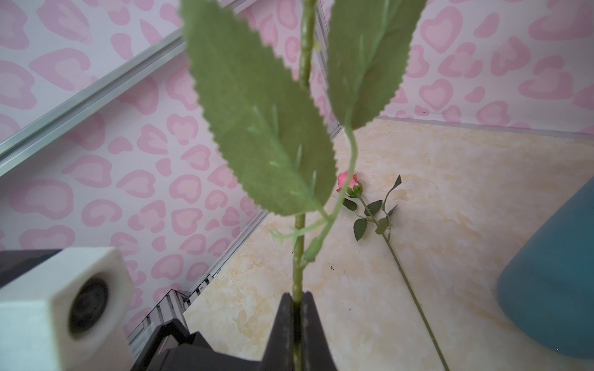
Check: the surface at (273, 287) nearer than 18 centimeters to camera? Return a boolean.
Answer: false
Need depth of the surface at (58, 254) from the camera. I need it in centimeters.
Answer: 8.1 centimeters
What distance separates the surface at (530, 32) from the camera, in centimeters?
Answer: 34.7 centimeters
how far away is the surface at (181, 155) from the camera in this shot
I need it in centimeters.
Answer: 47.4 centimeters
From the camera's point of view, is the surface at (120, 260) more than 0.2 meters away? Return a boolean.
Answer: false
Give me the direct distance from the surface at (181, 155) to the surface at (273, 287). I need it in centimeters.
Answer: 34.1 centimeters
